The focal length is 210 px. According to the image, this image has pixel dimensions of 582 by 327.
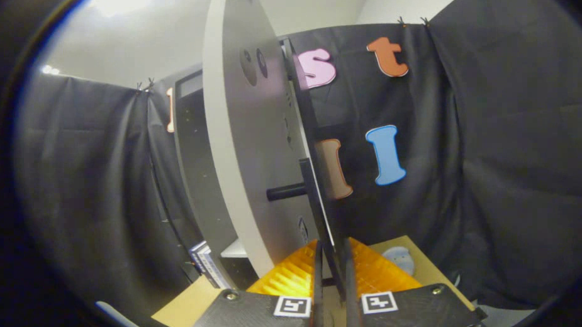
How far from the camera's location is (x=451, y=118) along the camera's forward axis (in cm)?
81.8

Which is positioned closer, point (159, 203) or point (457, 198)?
point (457, 198)

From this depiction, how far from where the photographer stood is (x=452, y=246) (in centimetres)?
89.1

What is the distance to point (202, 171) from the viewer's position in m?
0.625

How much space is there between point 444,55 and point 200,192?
4.483ft

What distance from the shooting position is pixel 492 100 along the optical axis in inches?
21.24

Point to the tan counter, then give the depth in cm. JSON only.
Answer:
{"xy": [420, 269], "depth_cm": 56.3}

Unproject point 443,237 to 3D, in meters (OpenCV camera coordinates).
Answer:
(0.874, 0.520, 0.897)

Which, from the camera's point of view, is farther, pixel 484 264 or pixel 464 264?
pixel 464 264

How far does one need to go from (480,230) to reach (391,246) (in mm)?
555

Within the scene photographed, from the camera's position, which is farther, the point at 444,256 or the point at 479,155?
the point at 444,256

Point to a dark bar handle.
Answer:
(287,192)

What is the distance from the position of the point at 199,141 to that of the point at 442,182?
3.721 feet

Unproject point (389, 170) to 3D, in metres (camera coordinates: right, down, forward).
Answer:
(0.469, 0.038, 0.905)

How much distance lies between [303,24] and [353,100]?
2.112 meters

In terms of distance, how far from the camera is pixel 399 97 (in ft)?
2.825

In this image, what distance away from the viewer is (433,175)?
86.6 cm

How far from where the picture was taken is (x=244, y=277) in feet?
1.991

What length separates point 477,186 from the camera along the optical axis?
0.740m

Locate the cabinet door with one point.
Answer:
(250, 134)
